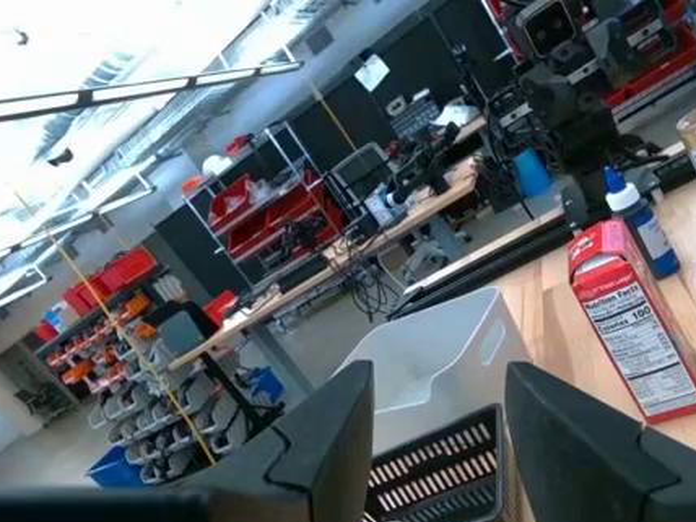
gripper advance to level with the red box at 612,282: 8 in
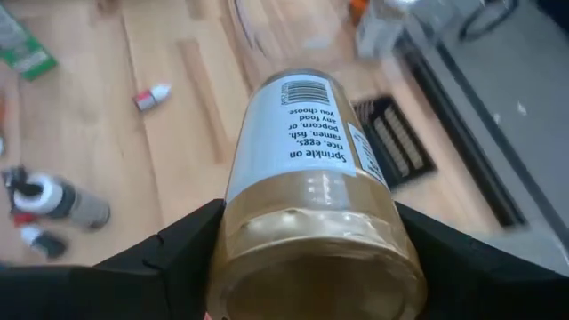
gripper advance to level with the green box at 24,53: 10 in
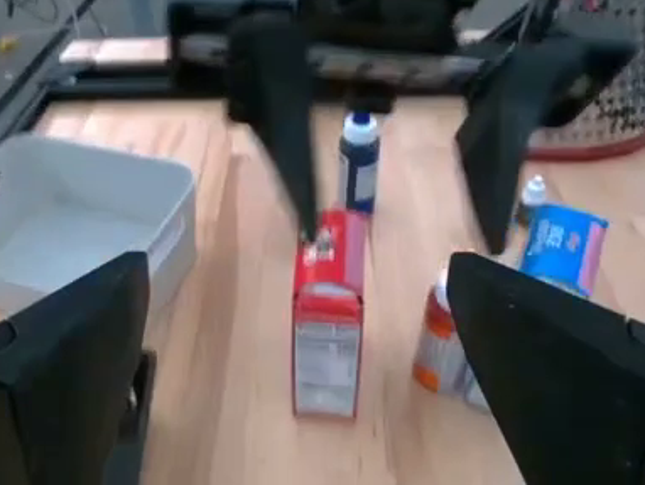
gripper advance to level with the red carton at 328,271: 6 in
